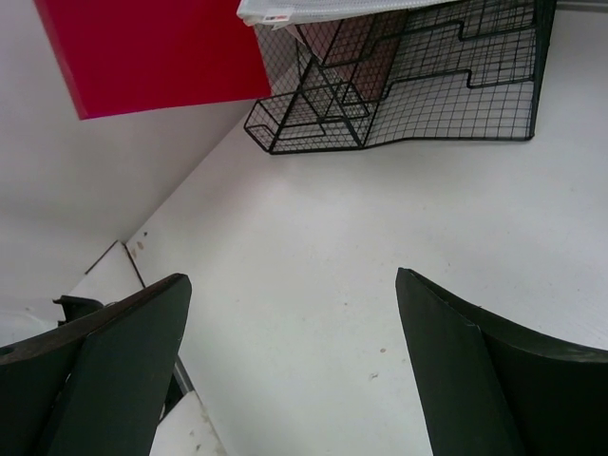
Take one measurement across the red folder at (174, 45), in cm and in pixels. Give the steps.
True size: about 21.2 cm
Edge pixels: (57, 59), (254, 36)
Apparent size = sqrt((254 - 57)^2 + (59 - 36)^2) = 198 px
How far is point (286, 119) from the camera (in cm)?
67.4
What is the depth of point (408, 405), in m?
0.353
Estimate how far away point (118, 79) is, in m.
0.347
